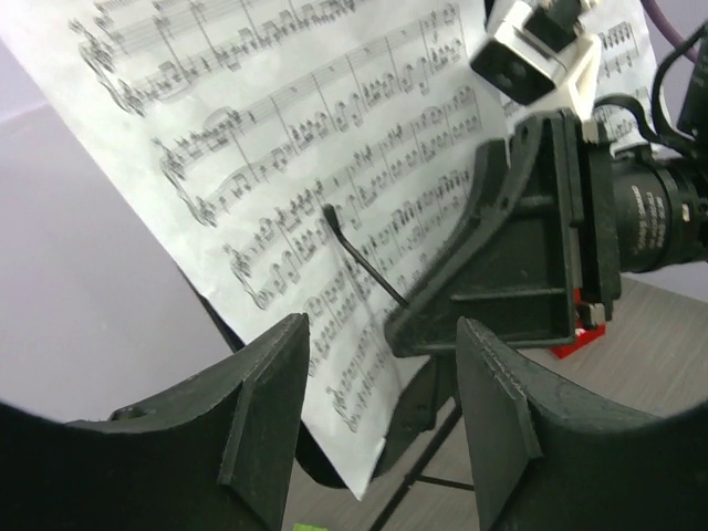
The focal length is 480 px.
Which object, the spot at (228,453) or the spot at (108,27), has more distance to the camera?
the spot at (108,27)
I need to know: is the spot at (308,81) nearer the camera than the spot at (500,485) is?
nope
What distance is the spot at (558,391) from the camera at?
~0.082 m
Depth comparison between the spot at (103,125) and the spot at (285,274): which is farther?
the spot at (285,274)
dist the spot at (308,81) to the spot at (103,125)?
~0.088 m
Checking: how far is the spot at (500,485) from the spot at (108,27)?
~0.176 m
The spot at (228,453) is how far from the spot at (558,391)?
~0.056 m
